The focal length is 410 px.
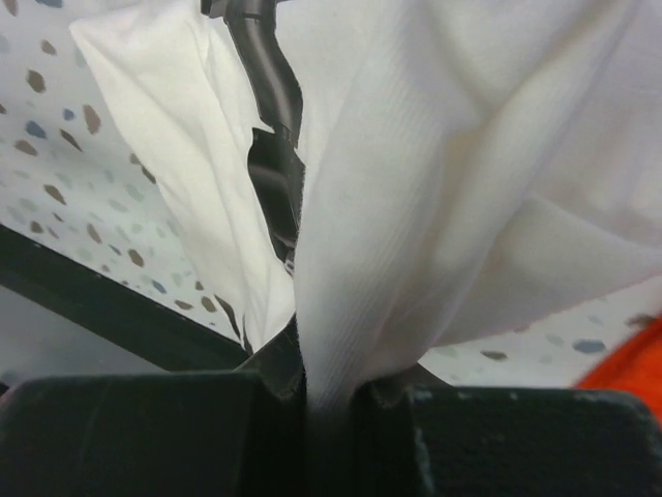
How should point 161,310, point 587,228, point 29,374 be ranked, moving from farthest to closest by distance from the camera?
point 29,374 → point 161,310 → point 587,228

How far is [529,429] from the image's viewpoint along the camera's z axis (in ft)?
0.10

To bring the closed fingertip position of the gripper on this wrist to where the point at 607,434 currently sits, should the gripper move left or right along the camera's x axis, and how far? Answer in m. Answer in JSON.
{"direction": "right", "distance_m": 0.022}

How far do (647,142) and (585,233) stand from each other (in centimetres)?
4.1

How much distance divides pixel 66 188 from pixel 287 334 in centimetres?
29.1

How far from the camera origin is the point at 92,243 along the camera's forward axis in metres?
0.34

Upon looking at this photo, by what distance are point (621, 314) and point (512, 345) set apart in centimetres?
6.2

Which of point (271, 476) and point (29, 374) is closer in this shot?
point (271, 476)

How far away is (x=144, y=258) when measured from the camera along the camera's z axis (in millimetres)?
328

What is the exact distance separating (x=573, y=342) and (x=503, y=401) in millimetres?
234

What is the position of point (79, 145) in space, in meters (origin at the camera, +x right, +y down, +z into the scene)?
(-0.174, -0.073, 0.270)

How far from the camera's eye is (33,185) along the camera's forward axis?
319 mm

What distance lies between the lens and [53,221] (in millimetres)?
343

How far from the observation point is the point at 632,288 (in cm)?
19.5

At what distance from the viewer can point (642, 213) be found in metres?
0.17

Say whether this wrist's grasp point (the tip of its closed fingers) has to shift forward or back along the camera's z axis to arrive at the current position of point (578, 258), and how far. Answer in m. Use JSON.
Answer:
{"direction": "forward", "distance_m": 0.034}

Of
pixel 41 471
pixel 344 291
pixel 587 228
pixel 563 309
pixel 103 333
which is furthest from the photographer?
pixel 103 333

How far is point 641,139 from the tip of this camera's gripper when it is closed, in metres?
0.13

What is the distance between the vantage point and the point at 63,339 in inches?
19.83

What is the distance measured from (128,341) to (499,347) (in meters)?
0.37

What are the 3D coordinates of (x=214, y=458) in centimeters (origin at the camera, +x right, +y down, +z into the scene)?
(-0.9, 1.5, 3.0)

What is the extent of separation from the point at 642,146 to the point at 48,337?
62.9 centimetres

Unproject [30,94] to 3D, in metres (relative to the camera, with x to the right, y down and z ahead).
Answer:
(-0.196, -0.102, 0.256)

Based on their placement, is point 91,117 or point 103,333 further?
point 103,333

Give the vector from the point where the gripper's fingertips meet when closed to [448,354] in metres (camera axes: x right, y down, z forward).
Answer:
(0.075, 0.049, 0.124)

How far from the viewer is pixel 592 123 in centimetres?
15.6

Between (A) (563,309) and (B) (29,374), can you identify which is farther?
(B) (29,374)
